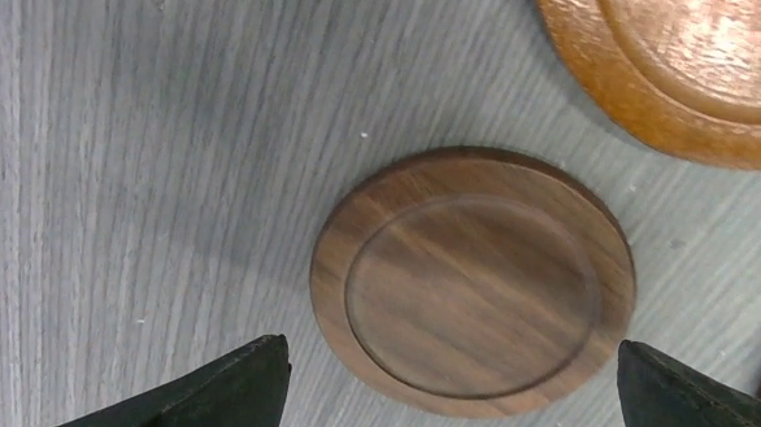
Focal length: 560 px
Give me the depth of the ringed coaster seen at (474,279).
0.153m, roughly.
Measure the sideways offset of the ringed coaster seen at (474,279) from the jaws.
From here, 0.006m right.
